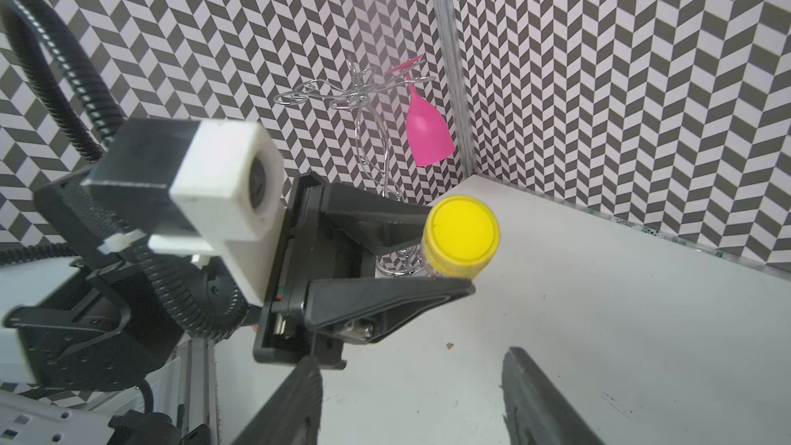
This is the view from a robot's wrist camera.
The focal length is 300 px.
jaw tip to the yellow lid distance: 6 centimetres.
